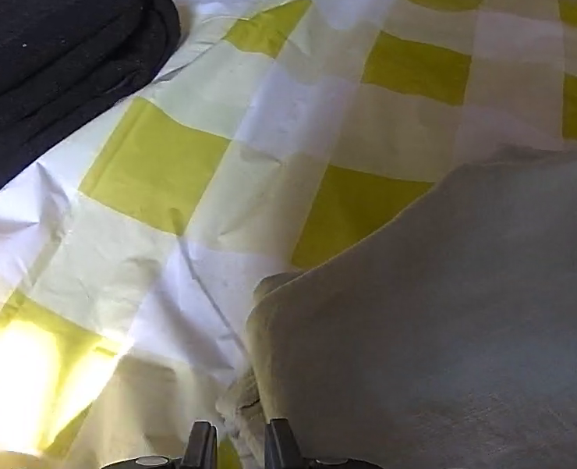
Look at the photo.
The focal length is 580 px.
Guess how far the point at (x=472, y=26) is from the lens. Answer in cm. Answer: 34.7
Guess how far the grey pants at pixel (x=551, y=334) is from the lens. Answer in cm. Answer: 17.9
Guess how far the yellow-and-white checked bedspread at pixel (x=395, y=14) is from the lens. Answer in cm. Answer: 35.2
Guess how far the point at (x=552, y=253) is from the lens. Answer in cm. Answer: 19.9
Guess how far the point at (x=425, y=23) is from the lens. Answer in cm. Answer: 34.9
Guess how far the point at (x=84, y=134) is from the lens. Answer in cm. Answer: 27.1
